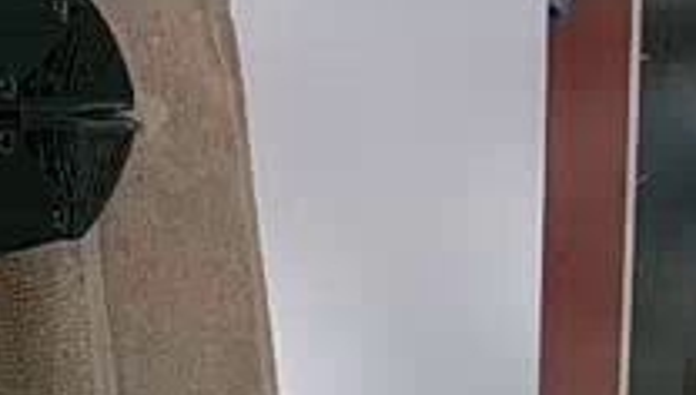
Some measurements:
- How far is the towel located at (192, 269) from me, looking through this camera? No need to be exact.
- I'd say 30 centimeters.
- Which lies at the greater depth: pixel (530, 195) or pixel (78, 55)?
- Pixel (530, 195), it's more distant.
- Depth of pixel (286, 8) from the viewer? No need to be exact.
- 32 centimeters.
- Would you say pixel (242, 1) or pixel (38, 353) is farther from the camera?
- I think pixel (242, 1).
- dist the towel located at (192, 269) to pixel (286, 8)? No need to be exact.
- Looks like 12 centimeters.
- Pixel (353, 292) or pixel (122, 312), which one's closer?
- The nearer one is pixel (122, 312).
